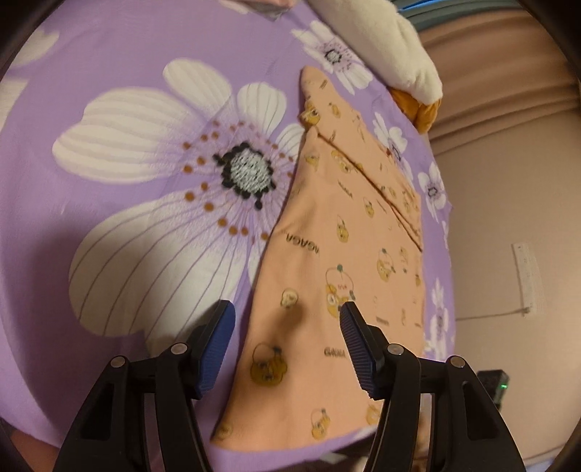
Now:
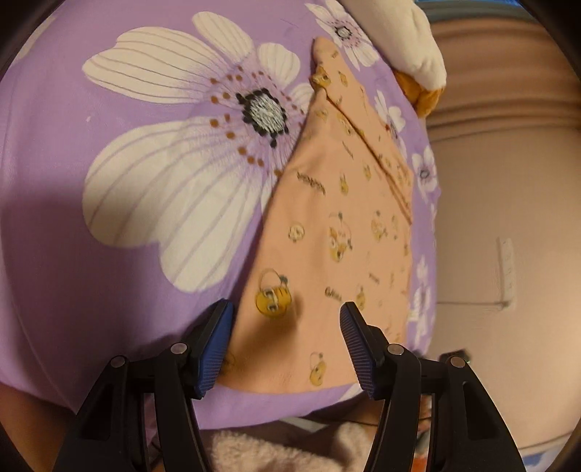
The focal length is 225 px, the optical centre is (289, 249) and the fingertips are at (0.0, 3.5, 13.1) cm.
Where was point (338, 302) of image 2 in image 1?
[341, 358]
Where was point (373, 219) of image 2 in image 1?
[379, 259]
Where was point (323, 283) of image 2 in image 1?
[322, 344]
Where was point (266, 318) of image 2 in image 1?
[262, 387]
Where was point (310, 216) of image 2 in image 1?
[303, 279]
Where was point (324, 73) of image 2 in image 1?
[312, 108]
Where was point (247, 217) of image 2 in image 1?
[234, 293]
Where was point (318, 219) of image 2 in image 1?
[313, 279]
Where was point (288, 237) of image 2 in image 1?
[280, 305]
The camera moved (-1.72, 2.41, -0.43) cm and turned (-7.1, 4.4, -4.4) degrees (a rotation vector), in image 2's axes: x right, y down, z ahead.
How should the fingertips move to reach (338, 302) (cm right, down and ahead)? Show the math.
Match in image 1: (341, 358)
Lens distortion: too large to triangulate
Estimated depth ≈ 16.8 cm
Right of the camera ≈ 3.8 cm
Down from the camera ≈ 4.2 cm
Offset = (right, down, depth) - fingertips = (3.8, 4.2, 16.8) - (0.0, 3.5, 13.1) = (3.8, 0.7, 3.7) cm
If I closed now, would that point be between the fingertips? no
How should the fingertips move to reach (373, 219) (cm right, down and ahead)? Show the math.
Match in image 1: (379, 259)
Lens distortion: too large to triangulate
Estimated depth ≈ 25.1 cm
Right of the camera ≈ 10.0 cm
Down from the camera ≈ -3.5 cm
Offset = (right, down, depth) - fingertips = (10.0, -3.5, 25.1) - (0.0, 3.5, 13.1) = (10.0, -7.0, 12.0) cm
If I closed now, would that point be between the fingertips? no
